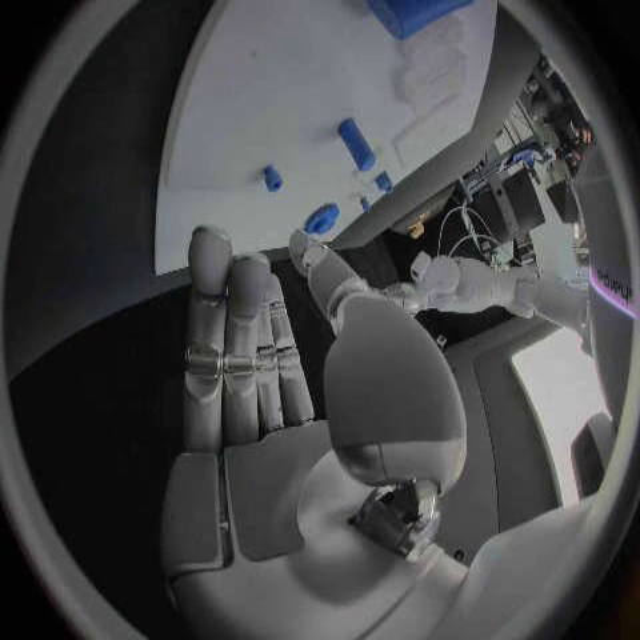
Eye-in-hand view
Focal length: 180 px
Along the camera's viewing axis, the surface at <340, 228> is 41 cm out.
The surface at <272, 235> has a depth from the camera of 26 cm.
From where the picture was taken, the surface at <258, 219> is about 20 cm away.
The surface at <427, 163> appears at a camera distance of 28 cm.
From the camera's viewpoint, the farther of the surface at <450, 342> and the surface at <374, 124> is the surface at <450, 342>.
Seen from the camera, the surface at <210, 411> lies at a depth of 7 cm.
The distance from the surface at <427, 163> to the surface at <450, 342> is 320 cm.
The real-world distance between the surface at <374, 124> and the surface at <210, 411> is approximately 23 cm.
